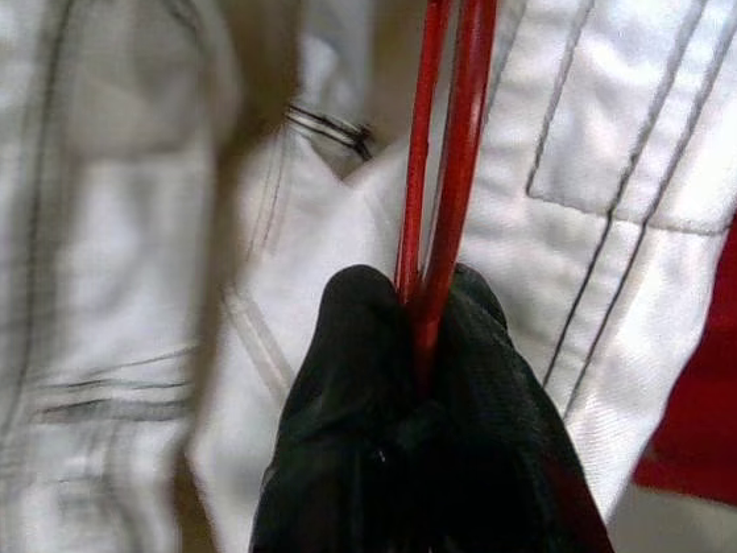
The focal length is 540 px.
(1) How much distance separates the camera from the spot at <359, 350>? In centimeters, please.
Solution: approx. 6.7 cm
(2) In the actual world, the spot at <492, 345> is how far from the spot at <497, 324>? In centimeters, please.
Solution: approx. 0.6 cm
(3) Distance between the spot at <520, 364> and the spot at <344, 346> please
In centimeters, please.
Solution: approx. 2.2 cm
